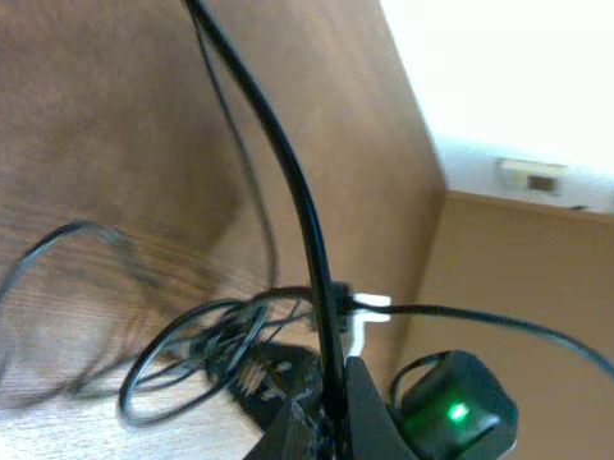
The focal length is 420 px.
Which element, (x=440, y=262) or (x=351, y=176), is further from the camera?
(x=440, y=262)

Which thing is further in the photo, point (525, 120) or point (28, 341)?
point (525, 120)

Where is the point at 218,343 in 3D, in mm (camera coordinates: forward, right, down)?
(312, -64, 83)

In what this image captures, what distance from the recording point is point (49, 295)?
9.81 inches

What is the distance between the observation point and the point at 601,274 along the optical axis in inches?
33.95

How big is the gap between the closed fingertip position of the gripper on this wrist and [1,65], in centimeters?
21.8

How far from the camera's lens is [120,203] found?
27.4 cm

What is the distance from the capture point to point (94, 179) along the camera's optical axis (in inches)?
10.10

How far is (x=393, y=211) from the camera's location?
725mm

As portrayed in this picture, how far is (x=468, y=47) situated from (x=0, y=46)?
0.531 metres

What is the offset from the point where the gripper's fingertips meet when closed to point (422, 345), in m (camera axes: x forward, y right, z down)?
(0.888, 0.273, 0.246)

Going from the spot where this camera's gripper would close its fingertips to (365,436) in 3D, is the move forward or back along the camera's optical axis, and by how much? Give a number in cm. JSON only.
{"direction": "back", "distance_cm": 3.4}

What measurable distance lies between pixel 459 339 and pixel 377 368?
229 millimetres

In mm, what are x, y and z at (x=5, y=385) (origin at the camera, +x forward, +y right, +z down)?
(240, -164, 85)

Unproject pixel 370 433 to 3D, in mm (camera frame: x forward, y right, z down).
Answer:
(61, 10, 31)

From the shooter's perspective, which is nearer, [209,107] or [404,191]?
[209,107]

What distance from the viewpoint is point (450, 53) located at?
57.6cm

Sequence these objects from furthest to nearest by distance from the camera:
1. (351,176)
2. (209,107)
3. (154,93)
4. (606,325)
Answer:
(606,325), (351,176), (209,107), (154,93)

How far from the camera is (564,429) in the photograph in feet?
2.639

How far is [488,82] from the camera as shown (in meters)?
0.609

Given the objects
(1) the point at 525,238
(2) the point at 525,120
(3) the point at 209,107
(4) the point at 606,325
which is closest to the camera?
(3) the point at 209,107

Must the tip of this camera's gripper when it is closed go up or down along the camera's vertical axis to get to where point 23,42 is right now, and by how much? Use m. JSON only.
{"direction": "up", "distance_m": 0.124}

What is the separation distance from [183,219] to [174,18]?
0.450 ft

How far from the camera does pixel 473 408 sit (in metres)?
0.268

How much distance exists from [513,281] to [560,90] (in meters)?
0.508

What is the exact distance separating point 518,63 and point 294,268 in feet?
1.372

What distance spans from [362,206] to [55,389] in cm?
43.2
